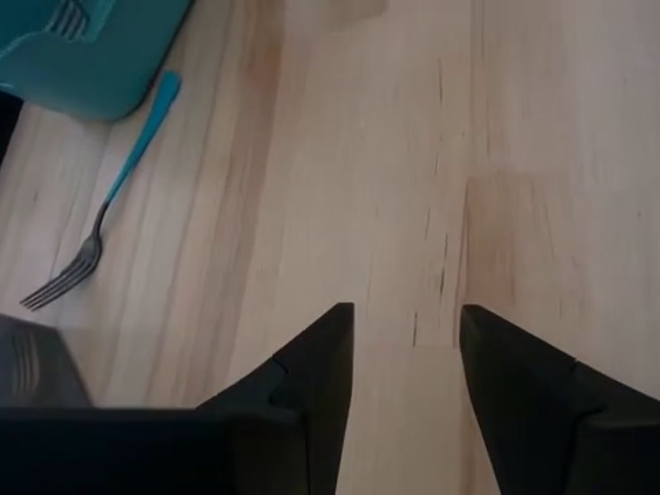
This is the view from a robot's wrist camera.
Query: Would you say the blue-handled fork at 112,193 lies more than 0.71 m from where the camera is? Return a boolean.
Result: False
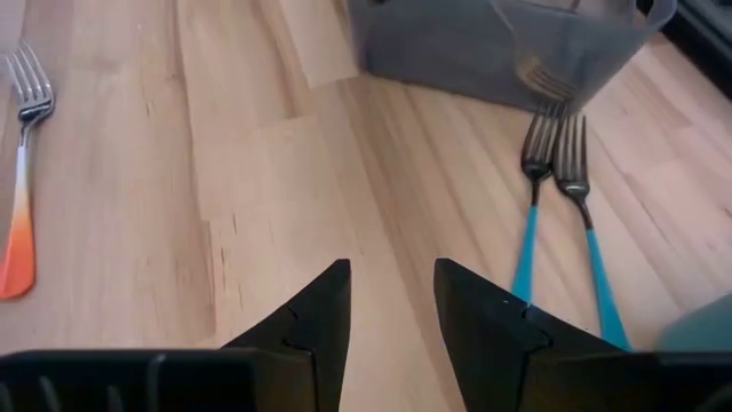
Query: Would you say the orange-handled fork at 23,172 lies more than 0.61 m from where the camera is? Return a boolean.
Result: False
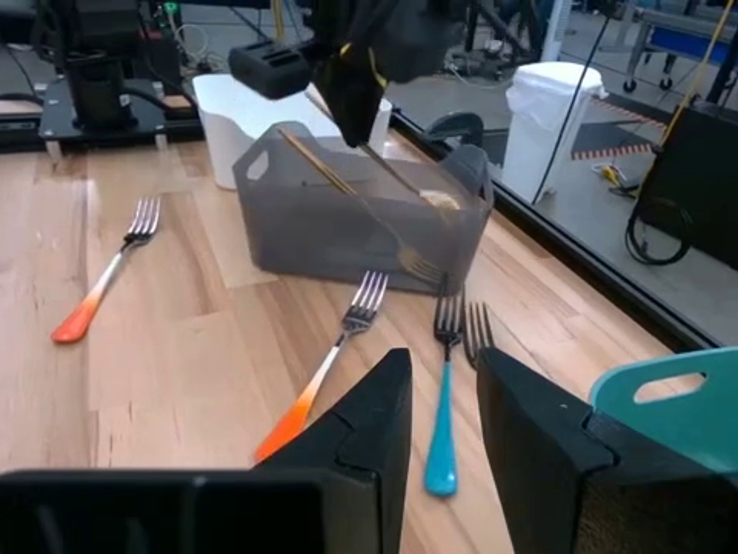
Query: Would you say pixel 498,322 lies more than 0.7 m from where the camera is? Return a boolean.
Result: False
